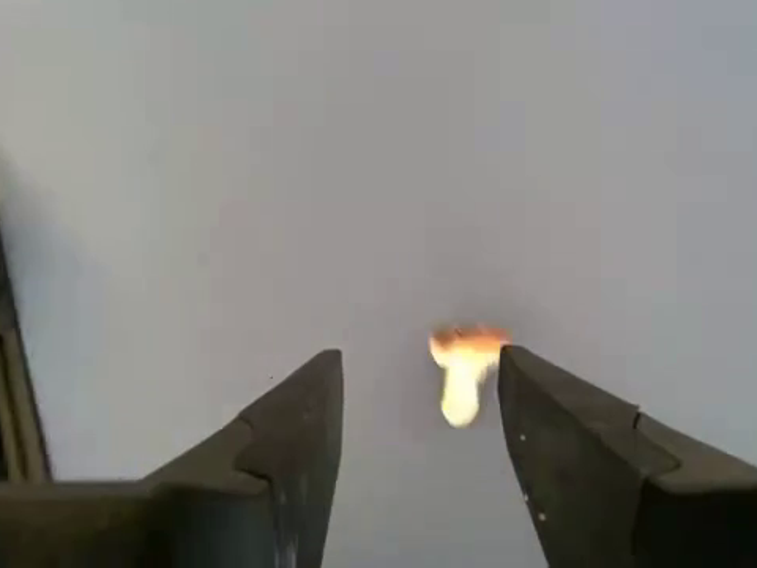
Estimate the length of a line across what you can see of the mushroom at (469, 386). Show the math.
Physical size ≈ 3.7 cm
Opposite edges: (469, 325), (469, 423)
Apparent size = 423 - 325 = 98 px
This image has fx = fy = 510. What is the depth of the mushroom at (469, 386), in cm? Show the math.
Depth = focal length * physical size / apparent size = 510 * 3.7 / 98 = 19.3 cm
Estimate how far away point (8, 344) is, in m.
0.268
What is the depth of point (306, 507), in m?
0.072
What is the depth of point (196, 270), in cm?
24.2
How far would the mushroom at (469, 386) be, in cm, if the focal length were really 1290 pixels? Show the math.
Depth = focal length * physical size / apparent size = 1290 * 3.7 / 98 = 48.7 cm
